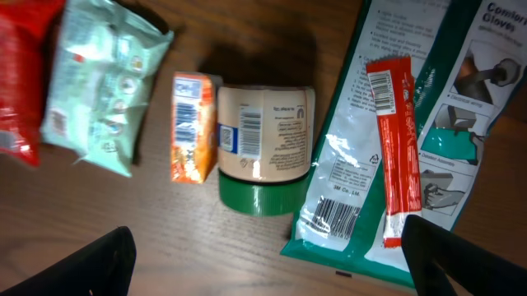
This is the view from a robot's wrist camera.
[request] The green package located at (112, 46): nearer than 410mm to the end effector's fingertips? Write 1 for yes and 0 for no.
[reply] 1
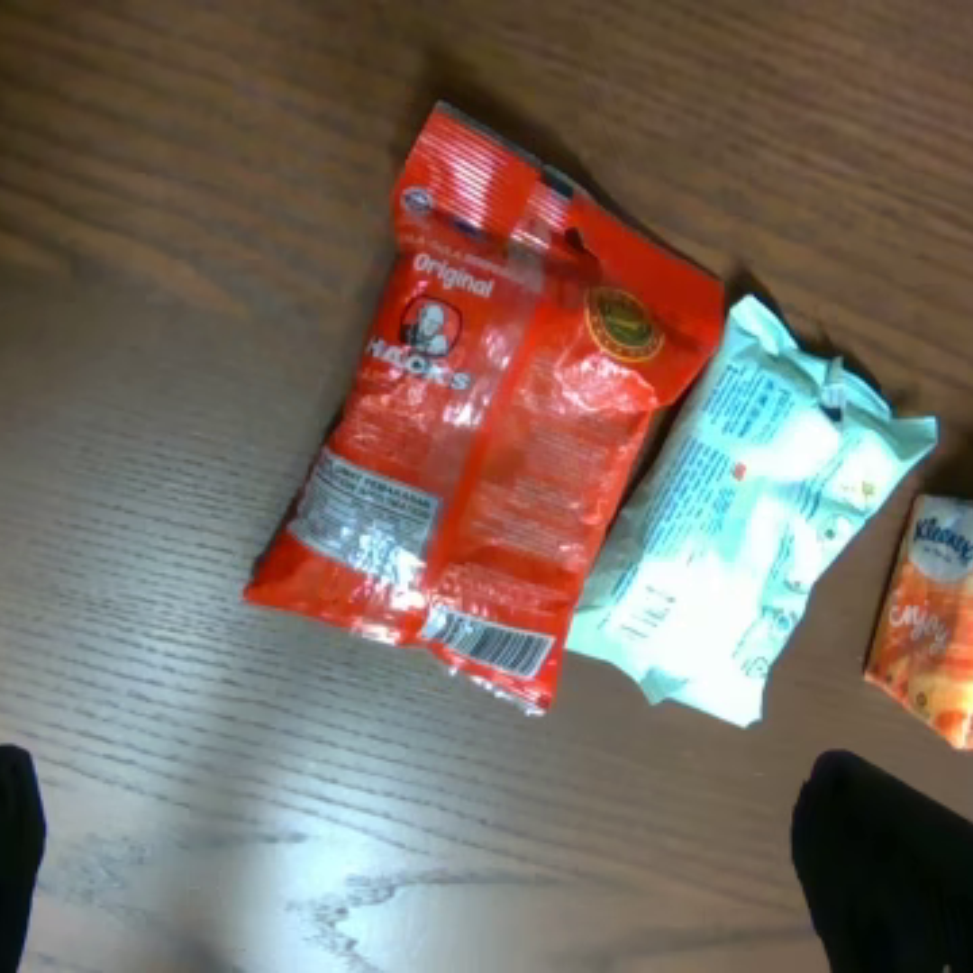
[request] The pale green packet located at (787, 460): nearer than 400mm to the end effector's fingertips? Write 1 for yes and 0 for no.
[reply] 1
